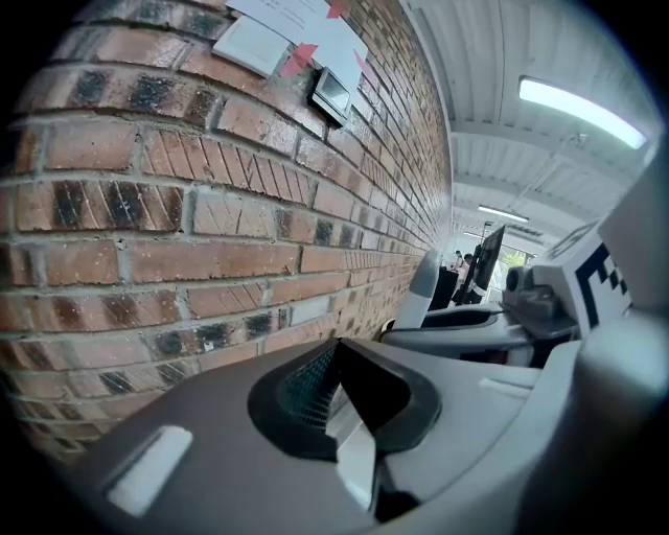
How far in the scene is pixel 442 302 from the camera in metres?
1.94

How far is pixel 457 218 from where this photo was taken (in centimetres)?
339.4

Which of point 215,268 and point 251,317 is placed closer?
point 215,268

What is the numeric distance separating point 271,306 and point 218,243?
141 mm

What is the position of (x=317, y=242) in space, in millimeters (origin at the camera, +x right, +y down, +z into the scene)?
(-36, -45, 305)

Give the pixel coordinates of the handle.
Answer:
(423, 293)

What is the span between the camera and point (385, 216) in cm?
49.6

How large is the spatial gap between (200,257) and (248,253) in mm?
65

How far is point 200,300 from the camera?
0.17 meters

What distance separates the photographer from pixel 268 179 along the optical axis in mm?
193

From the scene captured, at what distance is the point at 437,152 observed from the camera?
3.053 feet

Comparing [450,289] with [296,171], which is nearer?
[296,171]

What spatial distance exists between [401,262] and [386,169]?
53.2cm

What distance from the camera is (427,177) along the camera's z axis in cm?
80.9

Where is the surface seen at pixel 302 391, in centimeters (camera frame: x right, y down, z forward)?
(-1.7, 6.5, 6.8)

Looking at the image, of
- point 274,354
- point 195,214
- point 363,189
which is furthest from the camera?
point 363,189

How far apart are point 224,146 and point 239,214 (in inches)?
3.42

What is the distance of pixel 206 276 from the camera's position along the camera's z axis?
171 mm
